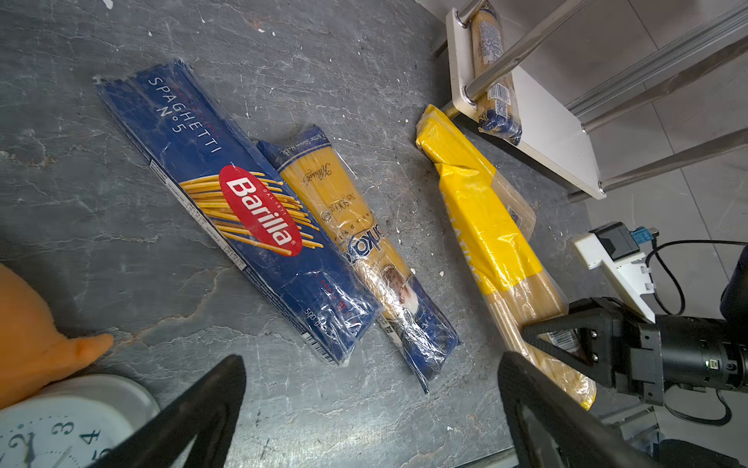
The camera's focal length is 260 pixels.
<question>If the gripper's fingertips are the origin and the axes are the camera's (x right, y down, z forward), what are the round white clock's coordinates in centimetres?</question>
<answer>(-15.4, 4.6, 3.7)</answer>
